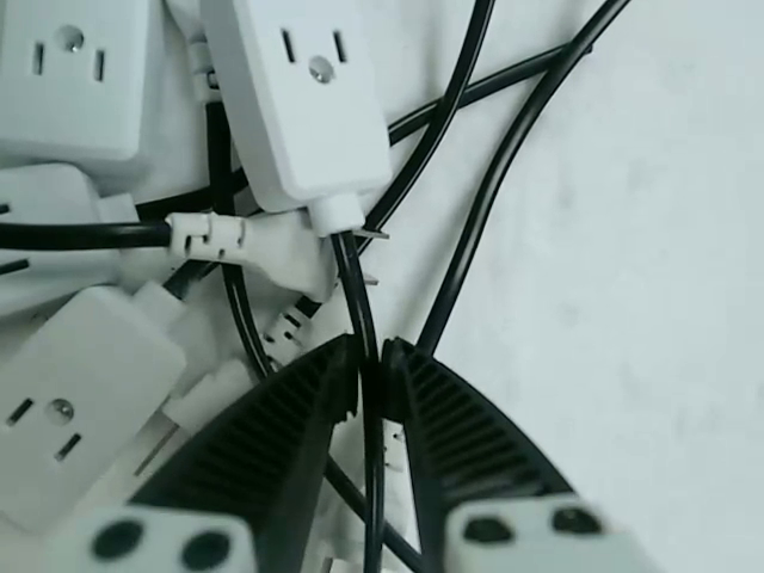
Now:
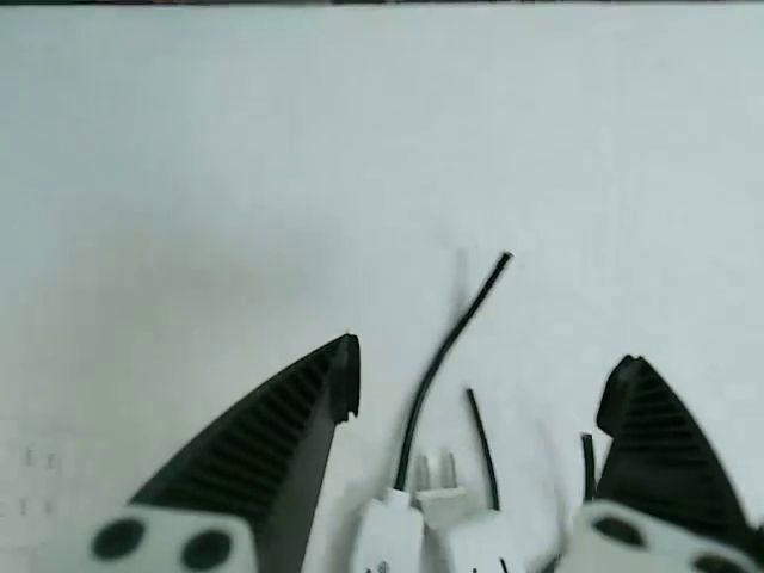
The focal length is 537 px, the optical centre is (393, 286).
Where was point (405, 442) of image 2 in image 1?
out of view
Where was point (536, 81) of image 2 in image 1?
out of view
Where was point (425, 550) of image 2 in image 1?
[170, 56]
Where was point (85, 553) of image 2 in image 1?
on the gripper
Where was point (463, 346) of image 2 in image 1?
out of view
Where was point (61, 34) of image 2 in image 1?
out of view
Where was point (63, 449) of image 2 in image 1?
out of view
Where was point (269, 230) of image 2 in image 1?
out of view
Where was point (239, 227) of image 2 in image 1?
out of view
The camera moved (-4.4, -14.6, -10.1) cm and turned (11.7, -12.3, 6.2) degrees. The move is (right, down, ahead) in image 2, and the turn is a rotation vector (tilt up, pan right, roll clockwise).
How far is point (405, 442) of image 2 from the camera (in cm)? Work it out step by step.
Match in image 1: out of view, so can't triangulate
Estimated depth ~ 26.4 cm
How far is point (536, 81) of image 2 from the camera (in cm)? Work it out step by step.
Match in image 1: out of view, so can't triangulate
Estimated depth ~ 31.1 cm
